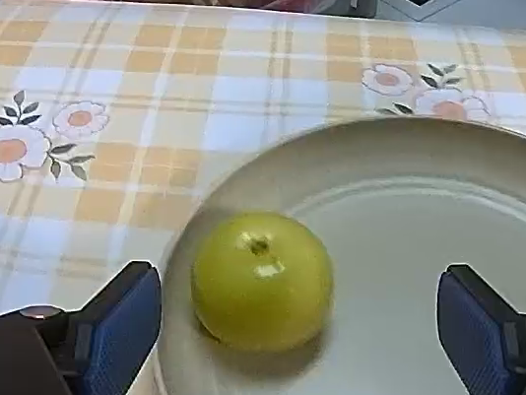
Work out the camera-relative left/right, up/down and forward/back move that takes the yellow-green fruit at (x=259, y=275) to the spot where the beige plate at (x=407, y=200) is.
Right by 5.8 cm / up by 1.5 cm / forward by 7.0 cm.
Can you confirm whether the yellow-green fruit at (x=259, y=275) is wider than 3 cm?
Yes.
